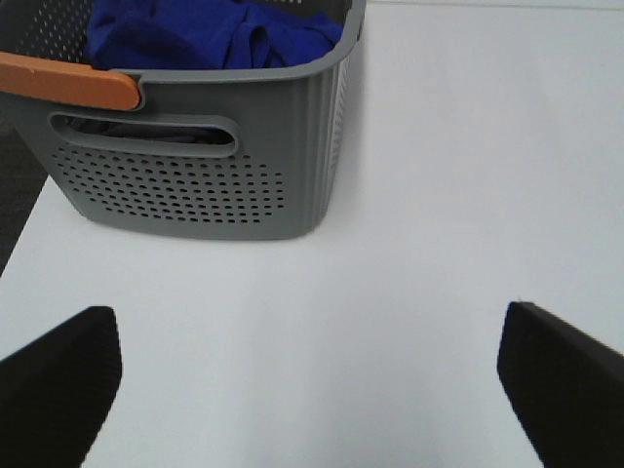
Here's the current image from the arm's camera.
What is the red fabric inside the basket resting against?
The fabric in the basket is actually blue, not red, and it rests against the basket's inner sides.
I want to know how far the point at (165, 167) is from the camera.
33.6 centimeters.
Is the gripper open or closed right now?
It is wide open.
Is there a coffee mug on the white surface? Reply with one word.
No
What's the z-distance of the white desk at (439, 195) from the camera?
45.8 centimeters.
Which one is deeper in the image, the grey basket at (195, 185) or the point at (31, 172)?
The point at (31, 172).
